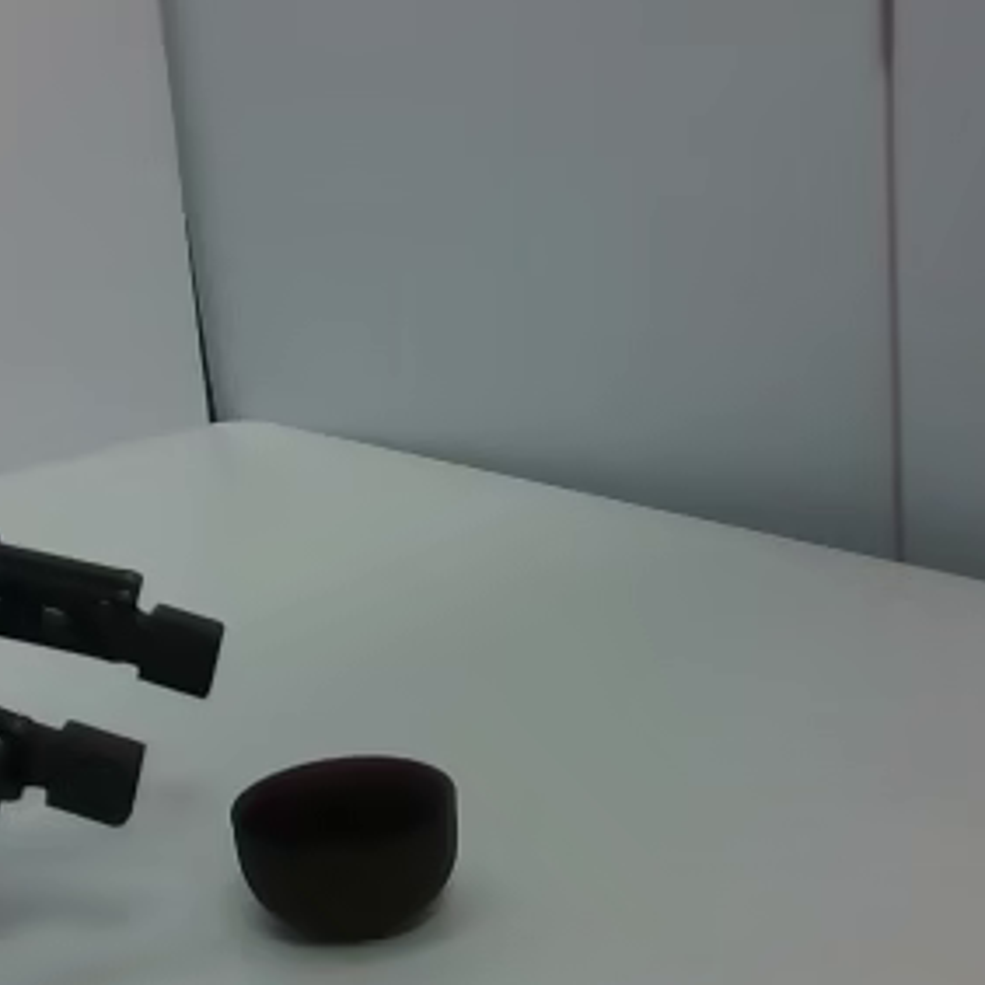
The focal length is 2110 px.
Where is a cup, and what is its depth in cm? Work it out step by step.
Position in the image: (347, 843)
Opposite edges: (239, 850), (455, 850)
Span in the image = 455 - 239 = 216 px
Physical span ≈ 4.8 cm
Distance from the camera = focal length * physical span / span in the image = 2110 * 4.8 / 216 = 46.9 cm
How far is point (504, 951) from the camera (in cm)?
45.5
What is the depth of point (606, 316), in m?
0.776
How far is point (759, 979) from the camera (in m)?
0.431
